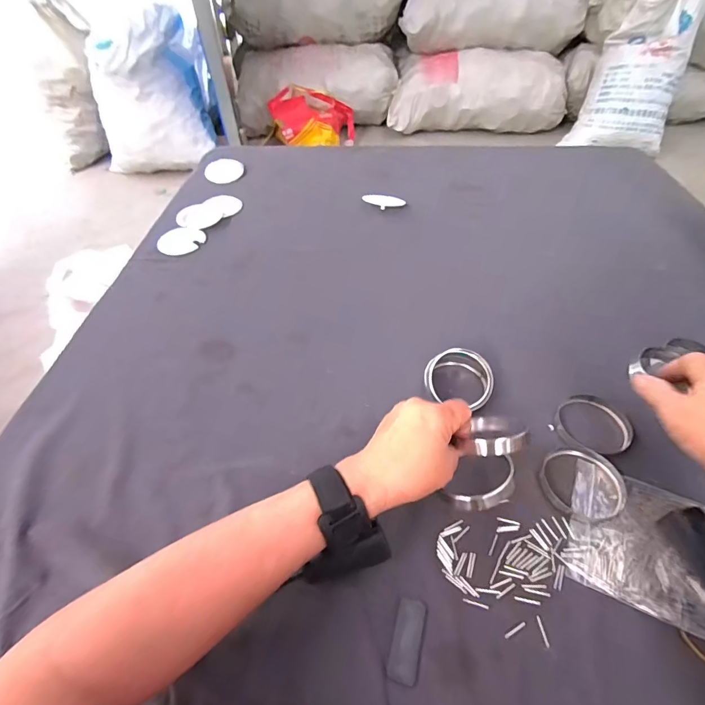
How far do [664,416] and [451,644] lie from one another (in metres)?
0.250

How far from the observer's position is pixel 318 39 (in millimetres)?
2001

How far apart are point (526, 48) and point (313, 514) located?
2346 mm

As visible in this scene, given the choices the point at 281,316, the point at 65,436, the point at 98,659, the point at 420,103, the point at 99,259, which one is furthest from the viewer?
the point at 420,103

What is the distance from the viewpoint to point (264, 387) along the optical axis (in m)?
0.464

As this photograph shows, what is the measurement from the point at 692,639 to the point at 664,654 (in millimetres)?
27

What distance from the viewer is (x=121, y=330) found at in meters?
0.509

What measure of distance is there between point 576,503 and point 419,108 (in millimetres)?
2069

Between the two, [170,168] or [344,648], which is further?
[170,168]

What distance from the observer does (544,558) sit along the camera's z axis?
338 mm

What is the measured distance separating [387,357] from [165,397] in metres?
0.272

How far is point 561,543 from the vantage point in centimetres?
34.5

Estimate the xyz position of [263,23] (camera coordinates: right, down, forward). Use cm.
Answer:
(-38.6, -142.1, 170.7)

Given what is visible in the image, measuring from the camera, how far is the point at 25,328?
1.126m

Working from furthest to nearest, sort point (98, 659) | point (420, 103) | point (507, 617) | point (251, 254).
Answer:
point (420, 103) > point (251, 254) > point (507, 617) > point (98, 659)

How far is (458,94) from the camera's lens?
6.307ft

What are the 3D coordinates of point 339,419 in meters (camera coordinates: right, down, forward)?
(-0.014, 0.076, 0.444)

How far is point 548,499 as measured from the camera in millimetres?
372

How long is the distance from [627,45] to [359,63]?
116.6 centimetres

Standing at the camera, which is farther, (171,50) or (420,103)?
(420,103)

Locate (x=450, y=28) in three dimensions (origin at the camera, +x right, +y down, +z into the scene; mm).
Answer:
(461, -1520, 1852)

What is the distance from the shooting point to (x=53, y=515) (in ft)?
1.204

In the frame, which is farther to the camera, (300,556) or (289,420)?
(289,420)
